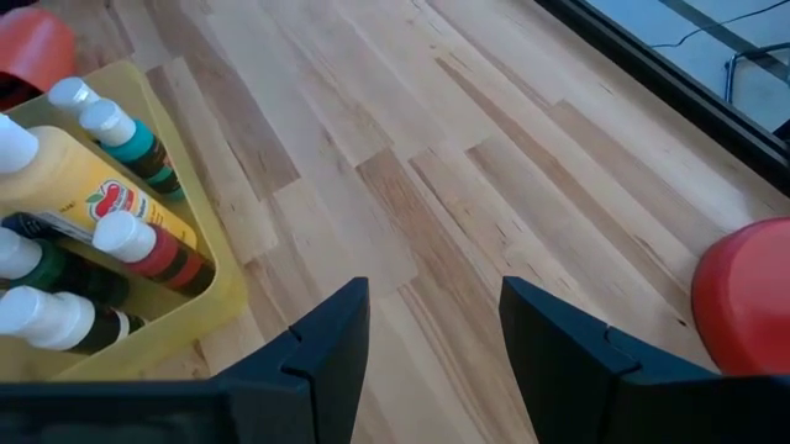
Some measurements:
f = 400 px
Prompt: The larger yellow bottle near x=68, y=185 right of the gripper? True or false?
Response: false

Prompt: The larger yellow bottle near x=68, y=185: how far in front of the fingers, along the direction the hand points? Round it.
Response: Something like 0.12 meters.

